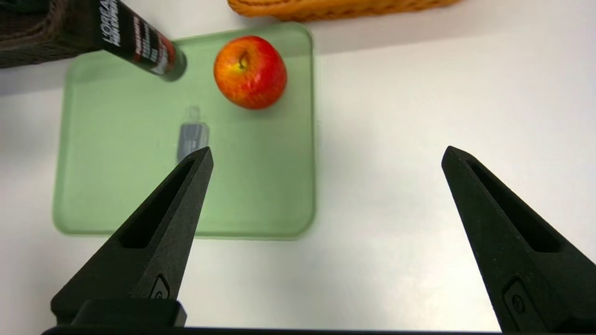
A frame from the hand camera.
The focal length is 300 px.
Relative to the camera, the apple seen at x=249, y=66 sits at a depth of 12.5 in.
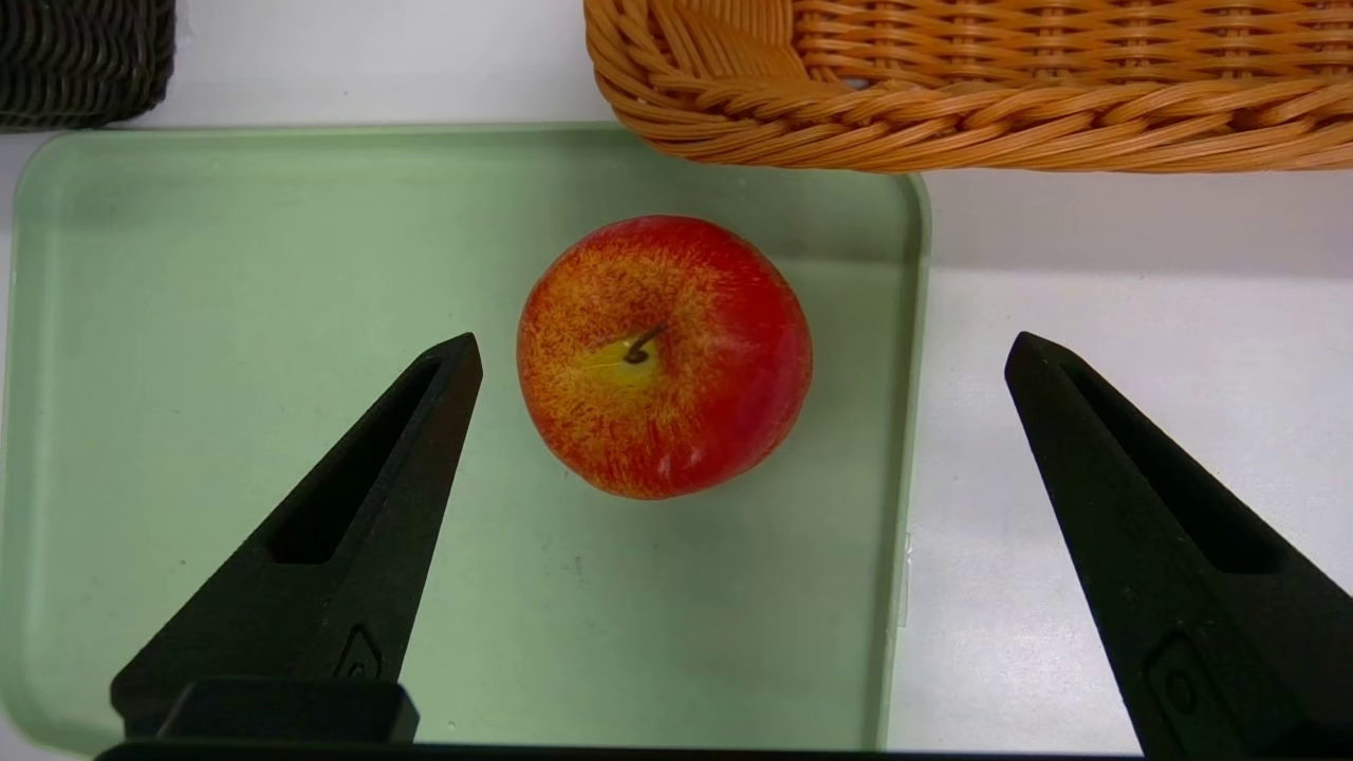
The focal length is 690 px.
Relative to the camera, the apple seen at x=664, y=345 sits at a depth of 6.6 in.
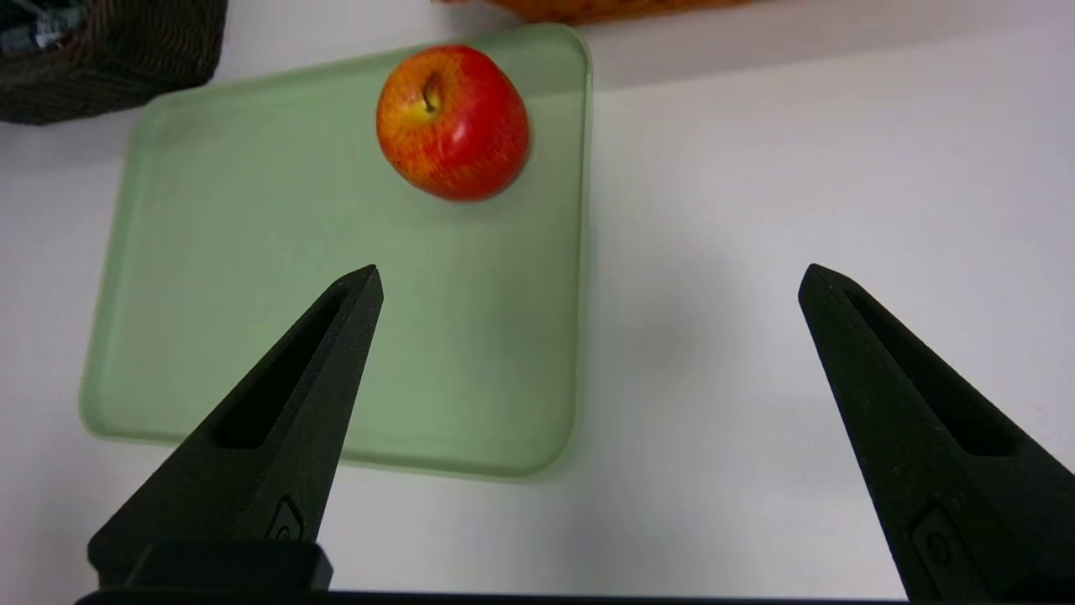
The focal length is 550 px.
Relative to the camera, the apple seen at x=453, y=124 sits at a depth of 10.5 in.
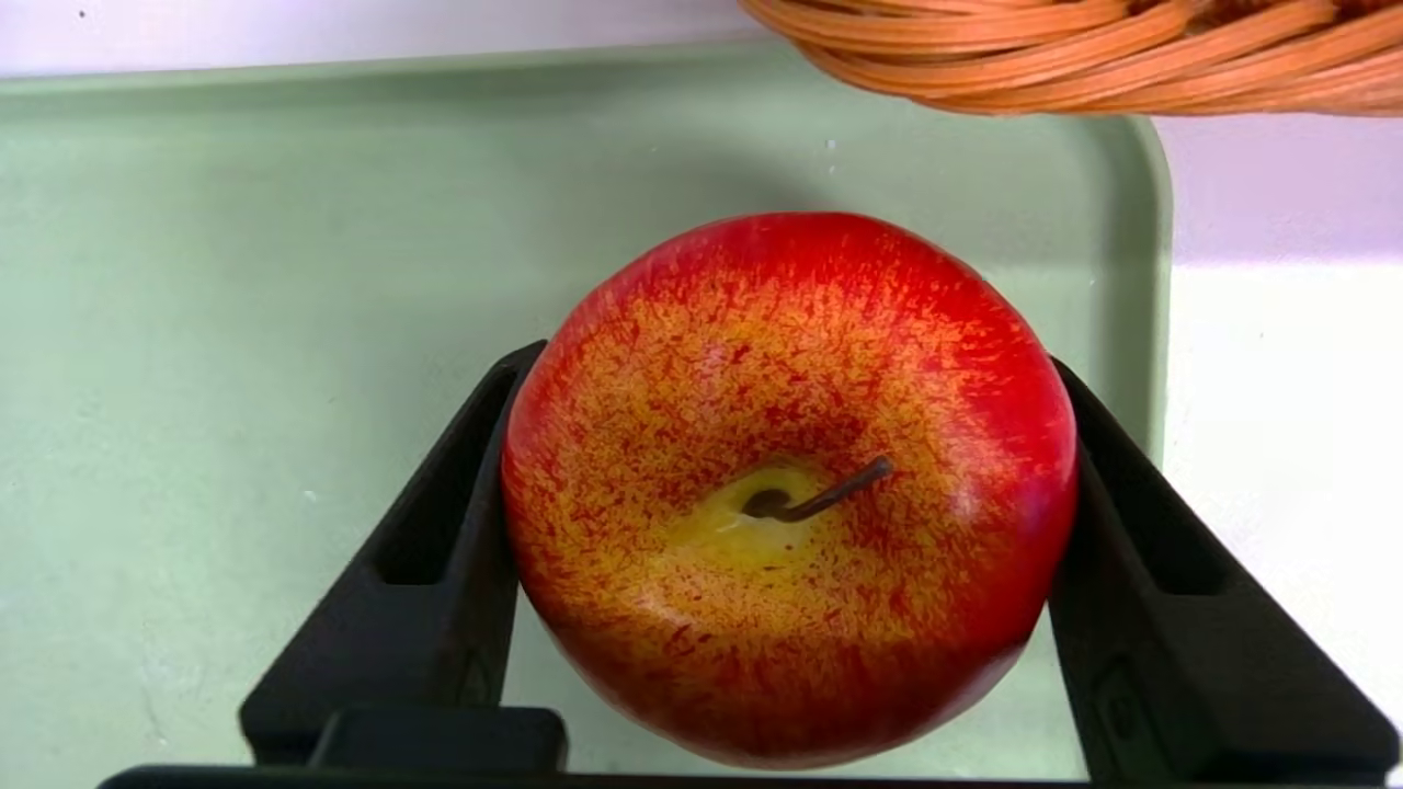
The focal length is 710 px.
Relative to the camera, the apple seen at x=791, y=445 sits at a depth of 3.0 in.
